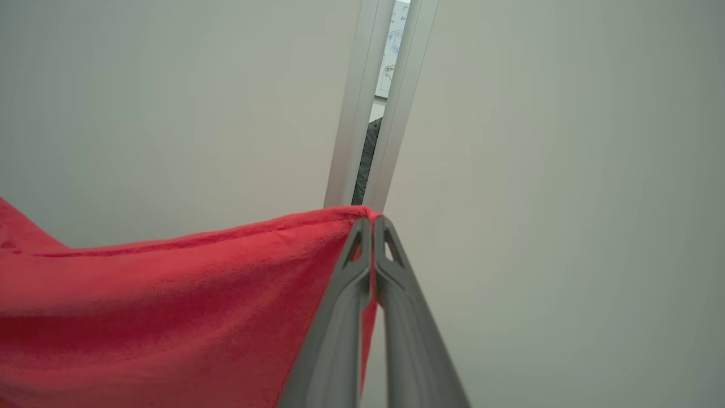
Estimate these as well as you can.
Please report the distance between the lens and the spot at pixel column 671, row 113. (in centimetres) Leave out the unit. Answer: 32.0
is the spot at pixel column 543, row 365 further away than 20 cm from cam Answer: yep
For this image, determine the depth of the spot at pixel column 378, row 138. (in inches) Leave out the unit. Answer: 15.1
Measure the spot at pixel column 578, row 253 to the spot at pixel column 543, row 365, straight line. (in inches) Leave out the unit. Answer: 7.8
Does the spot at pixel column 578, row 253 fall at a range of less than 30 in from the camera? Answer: yep
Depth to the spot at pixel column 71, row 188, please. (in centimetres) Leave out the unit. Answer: 44.2
